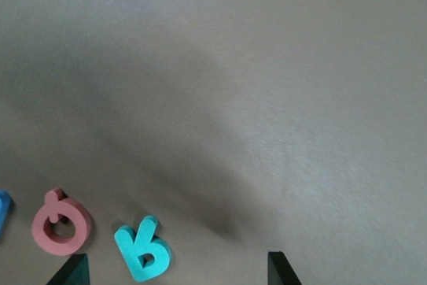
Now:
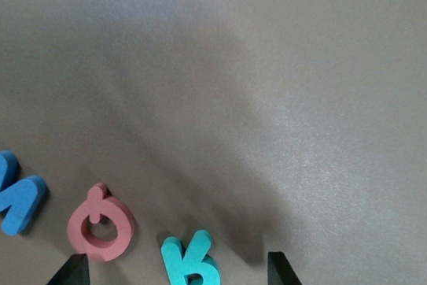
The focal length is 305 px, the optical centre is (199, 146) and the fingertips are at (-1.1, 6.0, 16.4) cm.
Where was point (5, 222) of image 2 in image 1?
out of view
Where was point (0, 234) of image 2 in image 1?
out of view
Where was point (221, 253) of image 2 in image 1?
[168, 232]
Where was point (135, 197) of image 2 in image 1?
[89, 195]
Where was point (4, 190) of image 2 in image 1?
out of view
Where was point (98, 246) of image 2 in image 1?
[62, 242]
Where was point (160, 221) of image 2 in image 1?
[112, 213]
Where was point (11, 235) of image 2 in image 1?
out of view
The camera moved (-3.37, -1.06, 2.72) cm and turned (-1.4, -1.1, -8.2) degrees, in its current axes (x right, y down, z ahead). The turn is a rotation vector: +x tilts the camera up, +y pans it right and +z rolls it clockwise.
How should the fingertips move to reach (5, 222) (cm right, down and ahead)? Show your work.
In image 1: out of view, so can't triangulate
Depth ≈ 15.3 cm
Right of the camera = (x - centre x) * depth / focal length = (5 - 199) * 15.3 / 305 = -9.7 cm
Down from the camera = (y - centre y) * depth / focal length = (222 - 146) * 15.3 / 305 = 3.8 cm
From the fingertips = (right, down, depth) - fingertips = (-9.7, 3.8, 15.3) - (-1.1, 6.0, 16.4) = (-8.6, -2.2, -1.1) cm
If I closed now, would that point be between the fingertips? no
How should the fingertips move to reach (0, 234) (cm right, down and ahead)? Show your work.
In image 1: out of view, so can't triangulate
Depth ≈ 16.2 cm
Right of the camera = (x - centre x) * depth / focal length = (0 - 199) * 16.2 / 305 = -10.6 cm
Down from the camera = (y - centre y) * depth / focal length = (234 - 146) * 16.2 / 305 = 4.7 cm
From the fingertips = (right, down, depth) - fingertips = (-10.6, 4.7, 16.2) - (-1.1, 6.0, 16.4) = (-9.5, -1.3, -0.2) cm
If I closed now, would that point be between the fingertips? no
